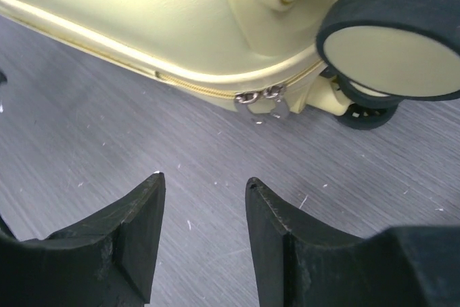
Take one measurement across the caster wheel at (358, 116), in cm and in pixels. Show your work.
Physical span: about 4.2 cm
Opposite edges: (339, 115), (390, 118)
Span in pixels = sqrt((390 - 339)^2 + (118 - 115)^2) = 51 px
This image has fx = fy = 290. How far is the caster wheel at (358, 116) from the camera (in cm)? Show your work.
Distance = focal length * physical span / span in pixels = 290 * 4.2 / 51 = 23.9 cm
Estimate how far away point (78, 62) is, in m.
0.384
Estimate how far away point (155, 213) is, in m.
0.126
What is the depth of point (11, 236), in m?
0.379
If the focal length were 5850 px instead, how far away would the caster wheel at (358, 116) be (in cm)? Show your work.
Distance = focal length * physical span / span in pixels = 5850 * 4.2 / 51 = 481.8 cm
